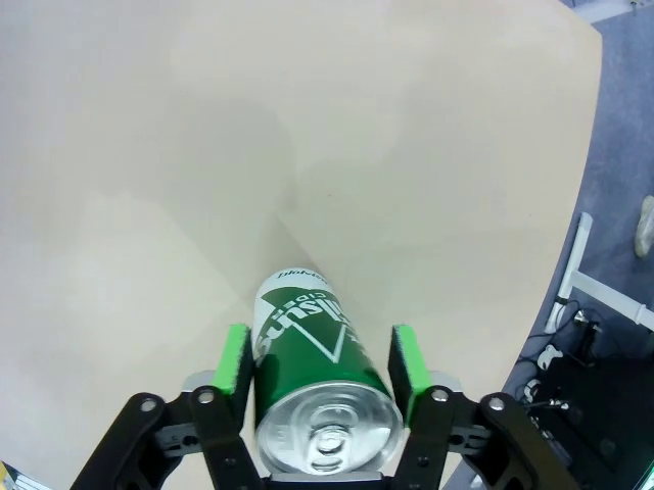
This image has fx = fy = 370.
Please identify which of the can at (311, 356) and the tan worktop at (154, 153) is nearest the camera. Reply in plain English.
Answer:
That would be the can.
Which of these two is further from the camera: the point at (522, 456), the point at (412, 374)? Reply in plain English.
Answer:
The point at (412, 374) is deeper.
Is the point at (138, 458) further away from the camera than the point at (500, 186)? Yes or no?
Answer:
no
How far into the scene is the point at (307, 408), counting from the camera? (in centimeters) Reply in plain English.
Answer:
10.5 cm from the camera.
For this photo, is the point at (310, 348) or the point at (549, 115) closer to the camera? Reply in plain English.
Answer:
Pretty sure it's the point at (310, 348).
